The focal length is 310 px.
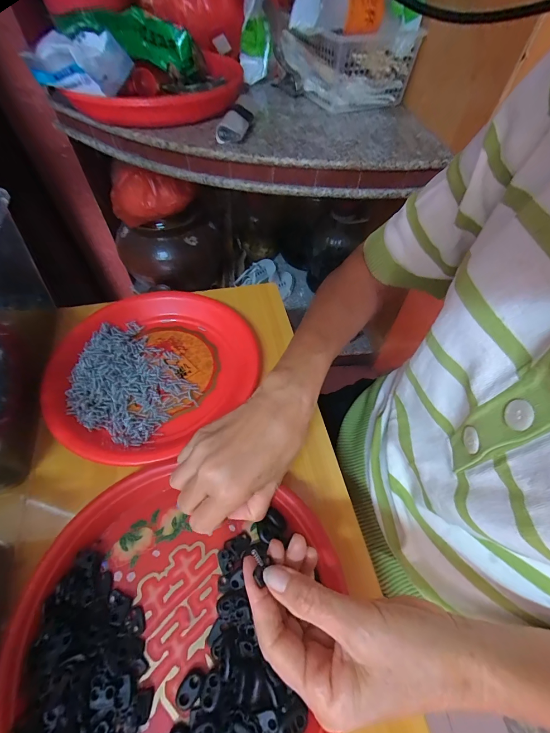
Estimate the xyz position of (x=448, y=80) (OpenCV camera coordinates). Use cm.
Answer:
(30.8, -50.8, 55.8)

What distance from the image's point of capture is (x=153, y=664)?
0.768 feet

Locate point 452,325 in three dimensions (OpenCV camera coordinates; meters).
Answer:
(0.123, -0.028, 0.218)

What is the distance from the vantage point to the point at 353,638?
0.171 m

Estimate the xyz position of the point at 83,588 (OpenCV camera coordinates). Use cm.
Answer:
(-15.2, 17.6, 25.0)

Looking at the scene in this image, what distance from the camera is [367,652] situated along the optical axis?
6.60 inches

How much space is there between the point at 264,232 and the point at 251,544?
39.74 inches

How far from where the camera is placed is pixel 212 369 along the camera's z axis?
0.380 m

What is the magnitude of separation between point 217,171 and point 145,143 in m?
0.137

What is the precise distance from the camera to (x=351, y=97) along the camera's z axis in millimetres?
625

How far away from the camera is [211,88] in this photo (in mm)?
535

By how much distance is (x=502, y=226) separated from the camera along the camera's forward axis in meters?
0.207

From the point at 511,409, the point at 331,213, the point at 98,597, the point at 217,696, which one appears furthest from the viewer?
the point at 331,213

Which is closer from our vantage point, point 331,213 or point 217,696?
point 217,696

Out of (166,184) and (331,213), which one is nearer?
(166,184)

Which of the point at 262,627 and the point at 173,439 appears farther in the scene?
the point at 173,439

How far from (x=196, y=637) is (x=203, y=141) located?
0.697 meters

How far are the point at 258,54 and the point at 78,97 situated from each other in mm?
427

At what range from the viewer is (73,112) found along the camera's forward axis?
0.606 meters

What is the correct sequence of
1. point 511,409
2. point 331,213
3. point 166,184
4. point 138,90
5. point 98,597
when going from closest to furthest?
point 511,409 < point 98,597 < point 138,90 < point 166,184 < point 331,213

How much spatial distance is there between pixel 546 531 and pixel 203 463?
0.203m

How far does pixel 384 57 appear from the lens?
60.8 cm

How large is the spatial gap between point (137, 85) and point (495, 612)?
0.871 meters
